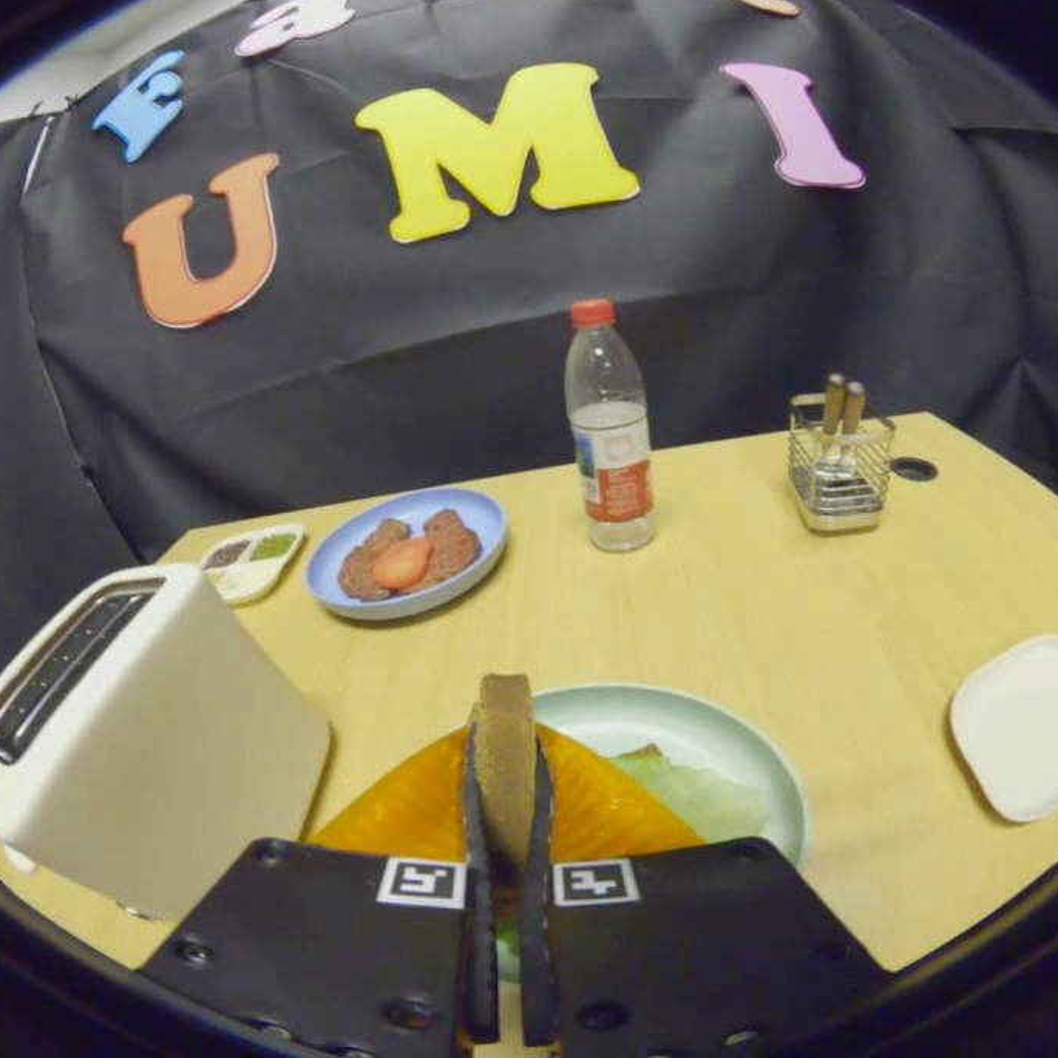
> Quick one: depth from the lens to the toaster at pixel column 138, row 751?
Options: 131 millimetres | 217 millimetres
131 millimetres
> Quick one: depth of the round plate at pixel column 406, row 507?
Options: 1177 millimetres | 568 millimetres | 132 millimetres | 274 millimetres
568 millimetres
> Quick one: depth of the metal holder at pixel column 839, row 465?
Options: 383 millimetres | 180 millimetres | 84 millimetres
383 millimetres
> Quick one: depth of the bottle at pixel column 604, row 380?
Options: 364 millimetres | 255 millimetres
364 millimetres
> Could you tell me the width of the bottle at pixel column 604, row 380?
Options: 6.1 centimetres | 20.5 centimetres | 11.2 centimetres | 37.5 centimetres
6.1 centimetres
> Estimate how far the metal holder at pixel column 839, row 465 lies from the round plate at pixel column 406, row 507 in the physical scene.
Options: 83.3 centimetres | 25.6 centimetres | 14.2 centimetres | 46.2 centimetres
46.2 centimetres
